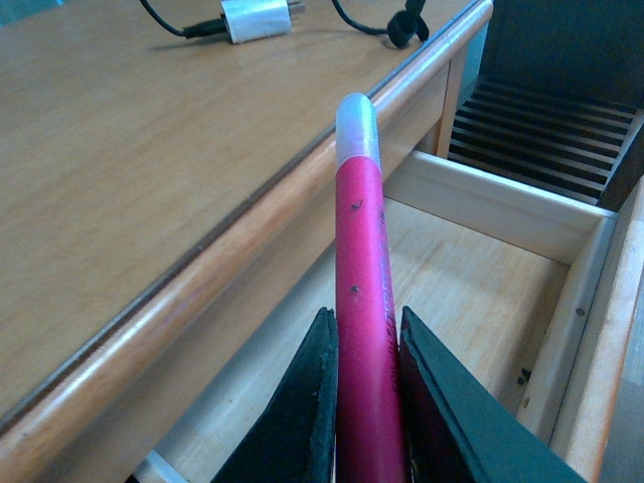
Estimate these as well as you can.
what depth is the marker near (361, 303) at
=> The camera is 3.8 inches from the marker near (361, 303).
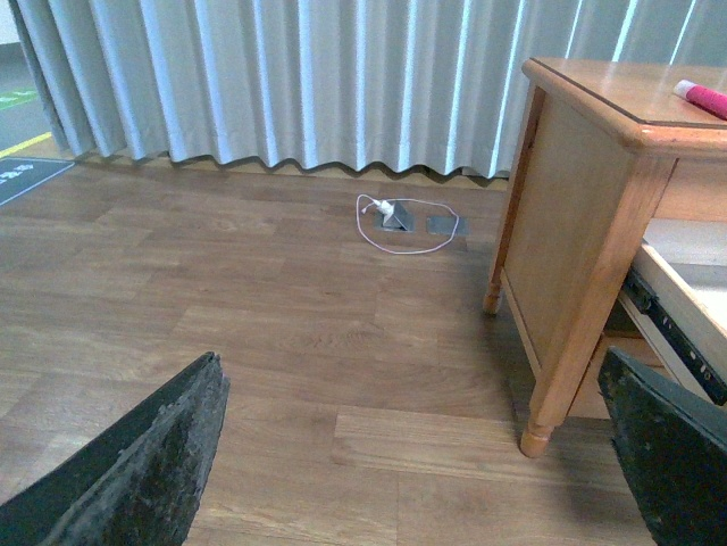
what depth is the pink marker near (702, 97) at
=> The camera is 17.9 inches from the pink marker near (702, 97).
